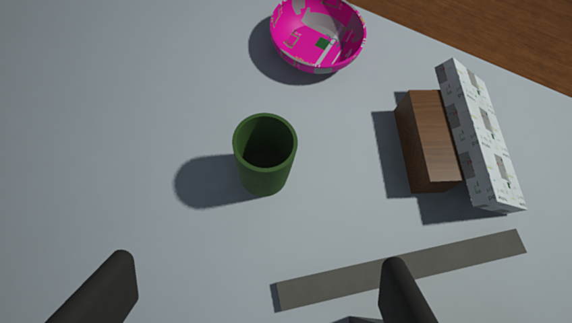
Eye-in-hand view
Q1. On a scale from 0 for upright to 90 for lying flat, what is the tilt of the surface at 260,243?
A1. 90 degrees.

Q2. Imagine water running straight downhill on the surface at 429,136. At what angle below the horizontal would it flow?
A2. 0 degrees.

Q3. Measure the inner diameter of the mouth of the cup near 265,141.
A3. 5 cm.

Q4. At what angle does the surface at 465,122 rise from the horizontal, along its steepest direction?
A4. 55 degrees.

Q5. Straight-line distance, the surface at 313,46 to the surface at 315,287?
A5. 29 cm.

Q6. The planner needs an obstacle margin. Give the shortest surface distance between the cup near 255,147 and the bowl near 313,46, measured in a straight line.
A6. 10 cm.

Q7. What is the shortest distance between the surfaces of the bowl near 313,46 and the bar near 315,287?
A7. 22 cm.

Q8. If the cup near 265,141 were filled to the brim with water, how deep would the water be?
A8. 8 cm.

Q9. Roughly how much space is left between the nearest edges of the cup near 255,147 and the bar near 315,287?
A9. 9 cm.

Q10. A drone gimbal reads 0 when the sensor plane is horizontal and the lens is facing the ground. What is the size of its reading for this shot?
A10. 22 degrees.

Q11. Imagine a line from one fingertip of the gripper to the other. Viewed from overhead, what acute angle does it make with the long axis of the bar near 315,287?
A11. 14 degrees.

